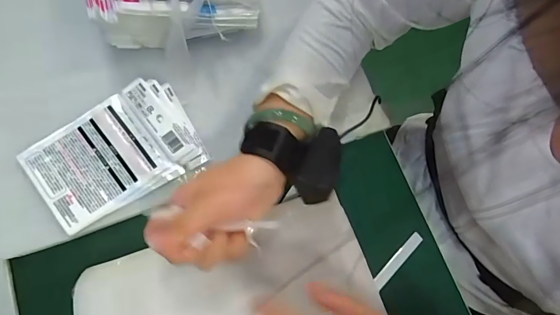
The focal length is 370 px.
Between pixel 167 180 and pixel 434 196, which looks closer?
pixel 167 180

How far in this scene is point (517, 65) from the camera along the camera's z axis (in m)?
0.274

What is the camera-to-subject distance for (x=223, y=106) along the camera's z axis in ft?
1.300

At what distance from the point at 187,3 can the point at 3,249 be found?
0.287 metres

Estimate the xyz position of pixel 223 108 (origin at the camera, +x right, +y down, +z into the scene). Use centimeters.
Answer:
(-6.1, -5.3, 39.6)

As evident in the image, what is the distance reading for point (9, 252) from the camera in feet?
1.084

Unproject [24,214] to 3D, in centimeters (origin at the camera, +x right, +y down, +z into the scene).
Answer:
(-24.0, 5.4, 34.4)

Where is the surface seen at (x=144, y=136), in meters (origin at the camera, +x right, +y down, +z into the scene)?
(-0.139, -0.022, 0.376)

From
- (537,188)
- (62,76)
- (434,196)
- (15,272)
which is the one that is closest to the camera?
(537,188)

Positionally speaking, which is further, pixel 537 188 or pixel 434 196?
pixel 434 196

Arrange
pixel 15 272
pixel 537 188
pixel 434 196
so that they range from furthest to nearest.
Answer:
1. pixel 434 196
2. pixel 15 272
3. pixel 537 188

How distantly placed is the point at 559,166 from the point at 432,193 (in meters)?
0.197

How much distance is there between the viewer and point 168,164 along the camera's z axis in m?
0.368

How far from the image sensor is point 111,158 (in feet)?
1.208

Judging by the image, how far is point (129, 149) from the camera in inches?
14.62

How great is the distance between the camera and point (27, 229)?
1.103 ft

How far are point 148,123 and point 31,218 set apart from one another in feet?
0.451

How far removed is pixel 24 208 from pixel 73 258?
6.5cm

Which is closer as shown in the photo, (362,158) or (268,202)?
(268,202)

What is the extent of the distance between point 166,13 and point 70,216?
21.4 centimetres

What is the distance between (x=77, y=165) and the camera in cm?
36.2

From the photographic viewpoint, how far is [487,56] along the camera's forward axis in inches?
11.44

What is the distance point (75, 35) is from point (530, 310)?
0.604 m
